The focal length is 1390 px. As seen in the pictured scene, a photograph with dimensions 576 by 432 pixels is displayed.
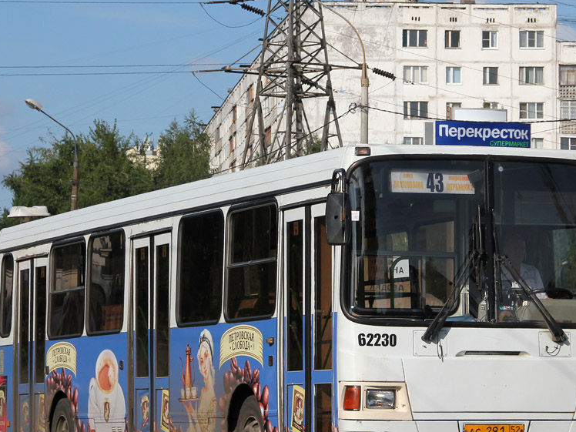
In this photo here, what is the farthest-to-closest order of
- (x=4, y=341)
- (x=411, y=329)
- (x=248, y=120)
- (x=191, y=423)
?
(x=248, y=120) → (x=4, y=341) → (x=191, y=423) → (x=411, y=329)

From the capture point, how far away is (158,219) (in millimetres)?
14617

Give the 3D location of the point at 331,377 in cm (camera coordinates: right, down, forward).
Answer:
(35, 130, 1119)

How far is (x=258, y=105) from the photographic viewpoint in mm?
42874

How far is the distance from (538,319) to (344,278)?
1.66 m

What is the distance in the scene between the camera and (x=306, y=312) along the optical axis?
11.7m

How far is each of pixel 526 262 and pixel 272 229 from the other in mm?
2370

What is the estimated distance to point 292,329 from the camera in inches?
470

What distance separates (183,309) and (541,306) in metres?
4.01

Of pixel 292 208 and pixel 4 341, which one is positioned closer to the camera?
pixel 292 208

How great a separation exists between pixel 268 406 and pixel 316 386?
0.90 m

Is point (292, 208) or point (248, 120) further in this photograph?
point (248, 120)

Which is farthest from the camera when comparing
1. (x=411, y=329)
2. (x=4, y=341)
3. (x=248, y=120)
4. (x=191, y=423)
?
(x=248, y=120)

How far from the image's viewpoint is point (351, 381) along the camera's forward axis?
35.9 ft

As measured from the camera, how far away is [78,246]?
16.5 metres

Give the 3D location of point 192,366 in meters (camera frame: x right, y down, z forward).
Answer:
(-0.93, 1.47, 13.64)

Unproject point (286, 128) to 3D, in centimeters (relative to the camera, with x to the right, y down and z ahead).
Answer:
(-3, -250, 3970)

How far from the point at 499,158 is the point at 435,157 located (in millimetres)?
574

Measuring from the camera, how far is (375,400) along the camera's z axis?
11.0 m

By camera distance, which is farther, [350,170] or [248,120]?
[248,120]

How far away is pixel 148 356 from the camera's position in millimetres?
14631

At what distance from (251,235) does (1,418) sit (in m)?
7.04

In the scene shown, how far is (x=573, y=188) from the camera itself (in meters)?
11.8
